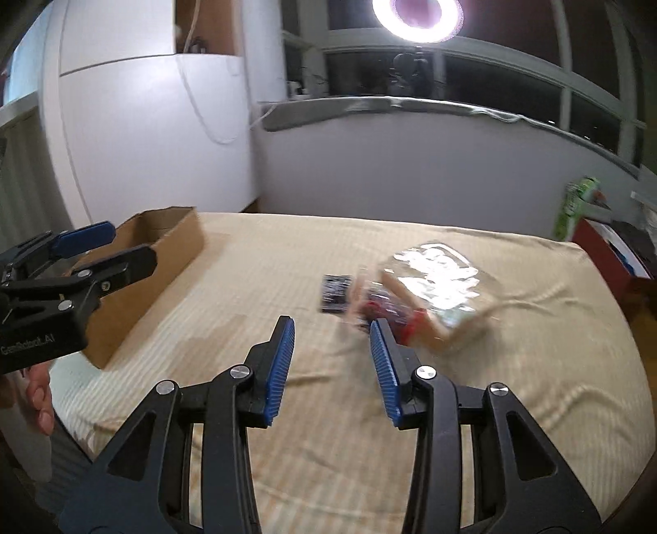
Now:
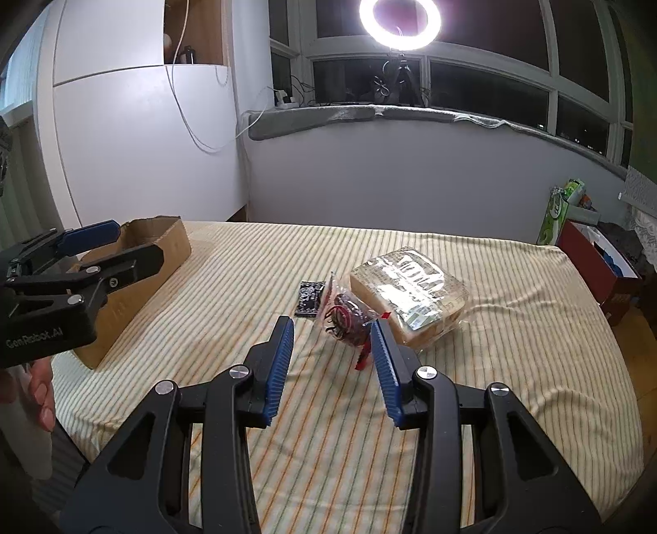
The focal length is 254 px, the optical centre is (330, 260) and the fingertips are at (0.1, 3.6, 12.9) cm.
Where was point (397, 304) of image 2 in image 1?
[429, 300]
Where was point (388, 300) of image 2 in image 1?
[420, 296]
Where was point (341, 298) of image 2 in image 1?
[373, 293]
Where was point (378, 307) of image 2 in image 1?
[411, 302]
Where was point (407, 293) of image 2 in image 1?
[439, 288]
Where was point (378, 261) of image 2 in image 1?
[405, 255]
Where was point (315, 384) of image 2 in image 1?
[345, 384]
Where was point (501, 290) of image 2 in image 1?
[527, 287]
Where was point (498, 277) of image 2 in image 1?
[524, 274]
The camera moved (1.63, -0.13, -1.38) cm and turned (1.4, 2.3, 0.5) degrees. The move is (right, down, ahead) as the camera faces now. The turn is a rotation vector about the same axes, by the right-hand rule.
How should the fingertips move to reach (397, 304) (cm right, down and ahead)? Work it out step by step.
In image 1: (429, 300)
Lens distortion: too large to triangulate
Estimated depth: about 20.7 cm
Right of the camera: about 5.7 cm
Down from the camera: about 3.8 cm
Offset = (right, down, depth) - fingertips = (5.7, 3.8, 20.7) - (0.1, 3.6, 12.9) = (5.6, 0.2, 7.8) cm
If I closed now, would that point be between the fingertips? no
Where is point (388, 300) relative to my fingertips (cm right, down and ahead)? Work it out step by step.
In image 1: (420, 296)
Lens distortion: too large to triangulate
Estimated depth: about 21.3 cm
Right of the camera: about 5.0 cm
Down from the camera: about 3.5 cm
Offset = (right, down, depth) - fingertips = (5.0, 3.5, 21.3) - (0.1, 3.6, 12.9) = (4.9, -0.1, 8.4) cm
If I closed now, would that point be between the fingertips? no
